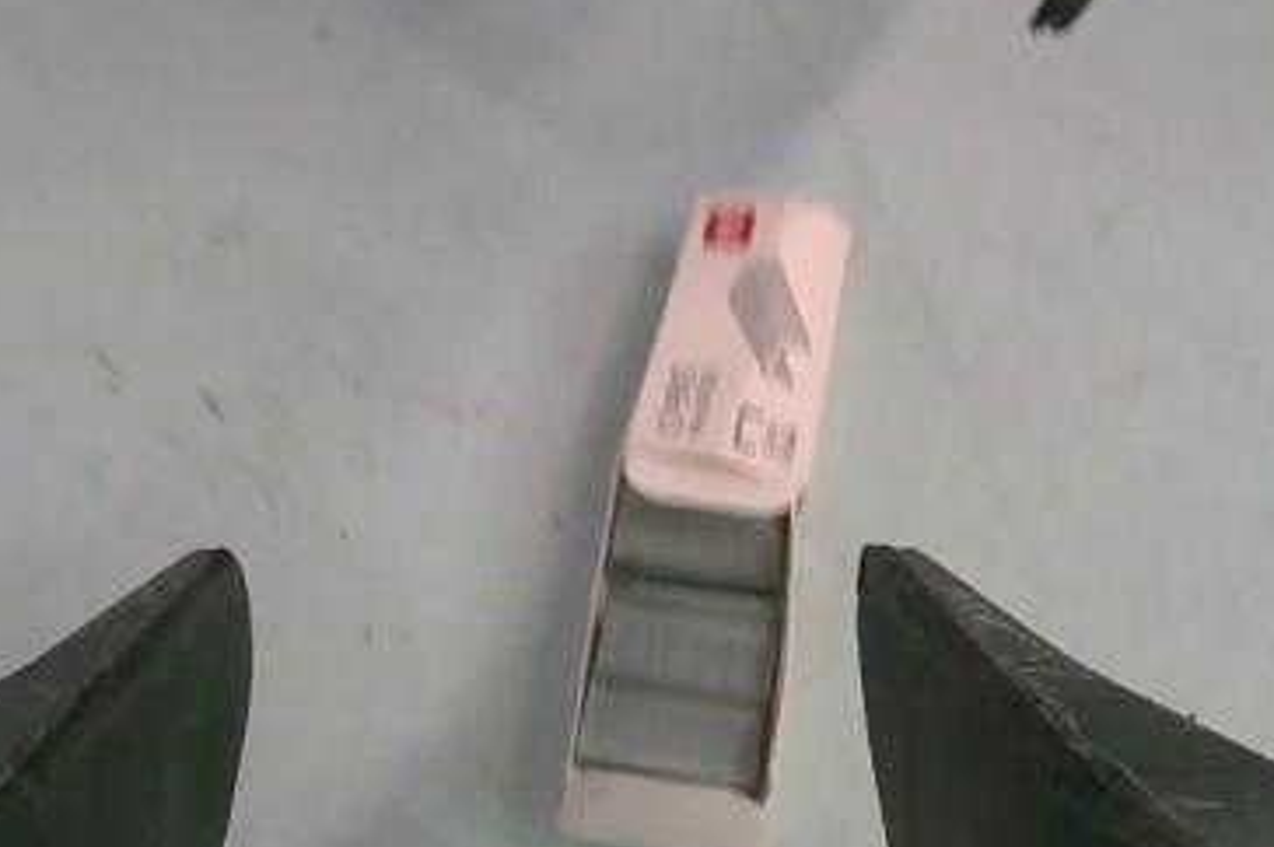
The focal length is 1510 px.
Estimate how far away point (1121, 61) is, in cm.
31.1
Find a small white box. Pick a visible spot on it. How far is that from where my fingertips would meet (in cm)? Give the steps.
Where the fingertips would meet: at (552, 583), depth ≈ 14.9 cm
Small white box: at (666, 782), depth ≈ 21.8 cm
Ahead = object depth - fingertip depth = 21.8 - 14.9 = 6.9 cm
Right of the fingertips ≈ 1.6 cm
Down from the fingertips ≈ 3.7 cm
Distance = √(ahead² + right² + down²) = √(6.9² + 1.6² + 3.7²) = 8.0 cm
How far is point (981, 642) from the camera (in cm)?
11.3
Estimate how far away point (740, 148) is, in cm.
29.3
